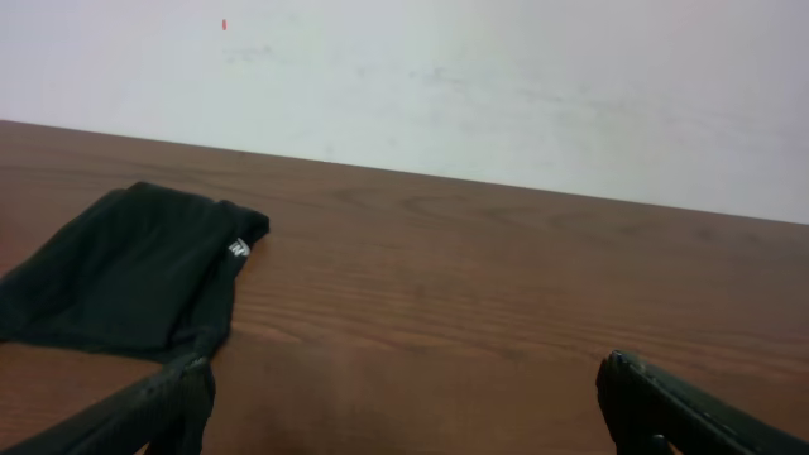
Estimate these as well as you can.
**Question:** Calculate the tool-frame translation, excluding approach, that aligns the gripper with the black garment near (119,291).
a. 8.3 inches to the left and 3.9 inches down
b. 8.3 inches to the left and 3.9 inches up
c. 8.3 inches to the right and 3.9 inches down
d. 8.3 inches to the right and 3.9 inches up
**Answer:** a.

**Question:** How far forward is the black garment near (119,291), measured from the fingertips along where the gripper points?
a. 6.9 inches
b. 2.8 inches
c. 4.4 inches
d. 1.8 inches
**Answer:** a.

